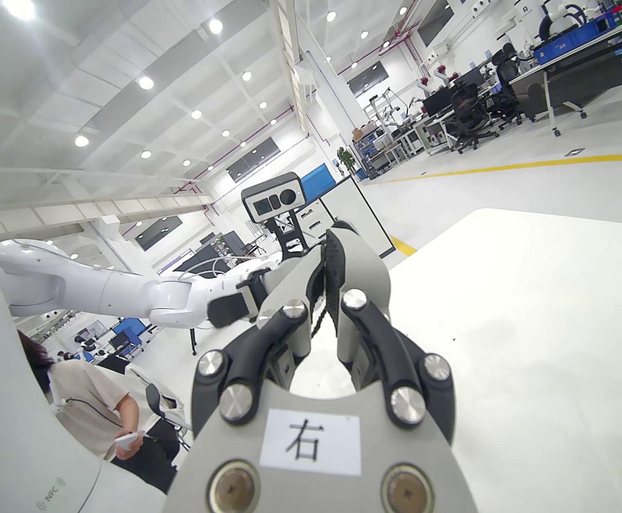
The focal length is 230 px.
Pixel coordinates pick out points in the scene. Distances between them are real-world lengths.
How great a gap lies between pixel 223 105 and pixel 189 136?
1.209 meters

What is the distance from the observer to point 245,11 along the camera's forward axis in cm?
348.6

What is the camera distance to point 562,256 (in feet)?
1.033

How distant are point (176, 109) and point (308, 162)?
3.745 m

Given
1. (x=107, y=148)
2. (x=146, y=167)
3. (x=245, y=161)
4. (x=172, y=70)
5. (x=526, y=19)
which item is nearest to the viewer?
(x=526, y=19)

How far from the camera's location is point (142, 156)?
210.60 inches

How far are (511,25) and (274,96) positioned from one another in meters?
5.405

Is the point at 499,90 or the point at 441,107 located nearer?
the point at 499,90

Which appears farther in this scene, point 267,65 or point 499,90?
point 267,65

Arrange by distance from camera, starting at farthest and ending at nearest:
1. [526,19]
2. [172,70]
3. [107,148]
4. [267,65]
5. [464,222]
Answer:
1. [267,65]
2. [107,148]
3. [172,70]
4. [526,19]
5. [464,222]

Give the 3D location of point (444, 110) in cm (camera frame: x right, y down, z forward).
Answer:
(259.2, -264.6, 453.9)

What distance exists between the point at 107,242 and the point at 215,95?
4.276 m

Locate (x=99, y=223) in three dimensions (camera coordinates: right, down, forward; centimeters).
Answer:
(-504.9, -42.7, 502.6)

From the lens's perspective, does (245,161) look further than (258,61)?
Yes

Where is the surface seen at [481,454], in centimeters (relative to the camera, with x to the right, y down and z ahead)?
(15.8, 20.3, 19.7)

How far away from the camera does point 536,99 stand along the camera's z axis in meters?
2.908

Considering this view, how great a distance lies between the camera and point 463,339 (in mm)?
316

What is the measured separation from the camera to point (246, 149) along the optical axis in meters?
7.285

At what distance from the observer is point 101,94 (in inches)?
132.72

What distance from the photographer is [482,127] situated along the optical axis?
13.953 ft

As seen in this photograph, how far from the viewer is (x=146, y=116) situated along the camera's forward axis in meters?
4.431

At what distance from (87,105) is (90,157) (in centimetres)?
145.1

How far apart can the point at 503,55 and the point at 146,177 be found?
7.948m
